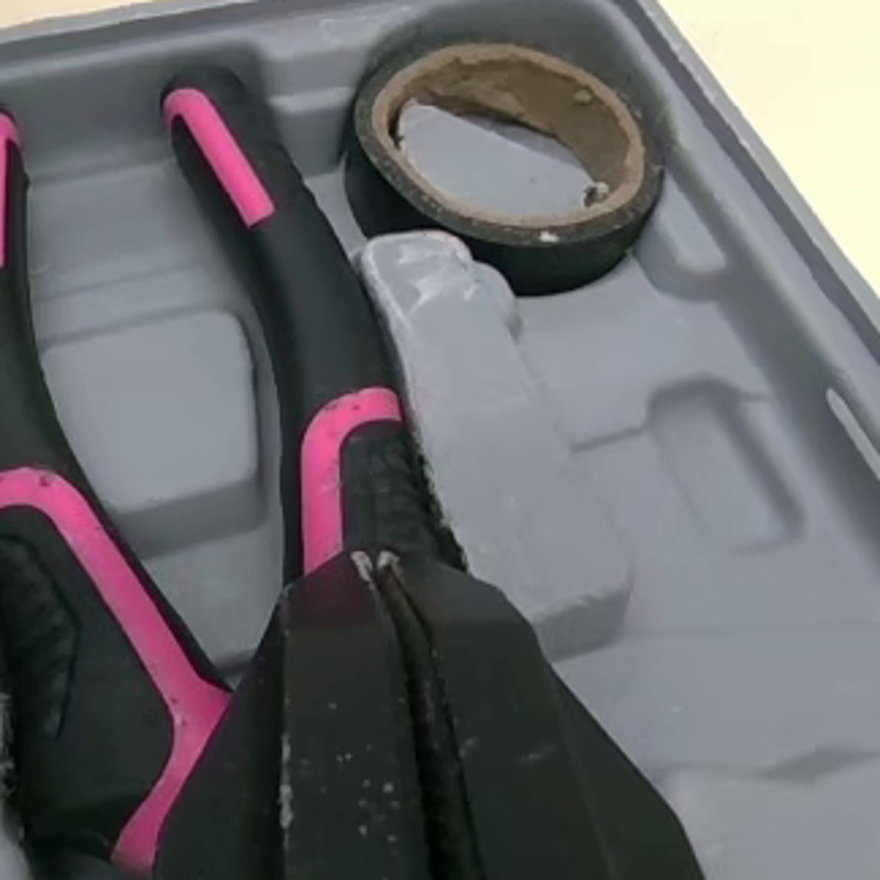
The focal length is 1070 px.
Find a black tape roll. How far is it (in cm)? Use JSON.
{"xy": [471, 77], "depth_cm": 15.2}
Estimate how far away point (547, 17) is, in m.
0.15
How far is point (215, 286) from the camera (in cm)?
13.5
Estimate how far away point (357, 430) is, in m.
0.12
